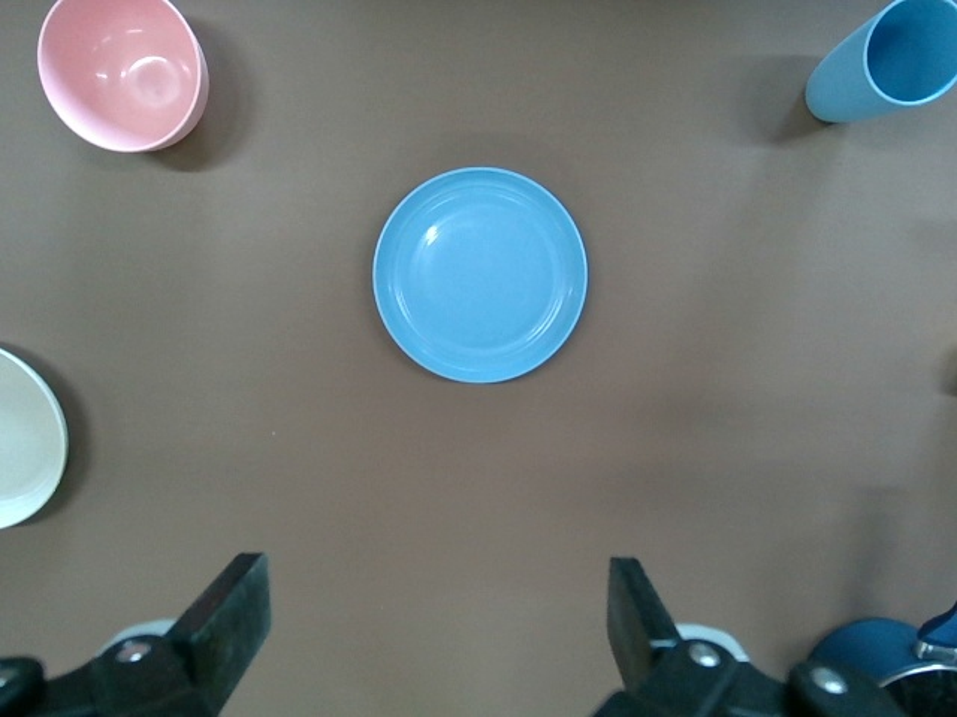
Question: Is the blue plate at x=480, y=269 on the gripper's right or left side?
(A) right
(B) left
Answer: (A) right

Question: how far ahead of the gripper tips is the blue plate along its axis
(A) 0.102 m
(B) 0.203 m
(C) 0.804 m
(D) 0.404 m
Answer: (D) 0.404 m

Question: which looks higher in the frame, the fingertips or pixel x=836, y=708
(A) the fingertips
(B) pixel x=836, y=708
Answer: (A) the fingertips

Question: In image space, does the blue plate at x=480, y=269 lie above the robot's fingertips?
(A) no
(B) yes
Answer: (B) yes

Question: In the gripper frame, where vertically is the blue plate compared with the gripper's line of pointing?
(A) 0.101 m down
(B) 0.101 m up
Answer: (B) 0.101 m up

